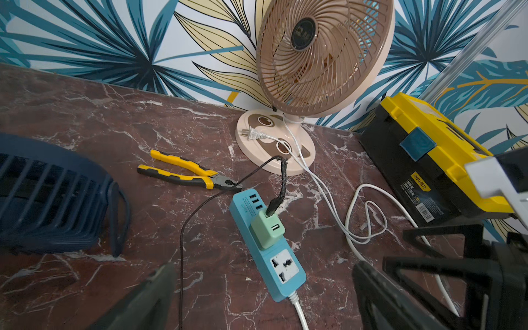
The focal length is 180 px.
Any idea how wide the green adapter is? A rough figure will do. 5 cm
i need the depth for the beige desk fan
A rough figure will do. 30 cm
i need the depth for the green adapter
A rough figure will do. 24 cm
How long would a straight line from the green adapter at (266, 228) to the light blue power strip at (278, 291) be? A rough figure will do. 8 cm
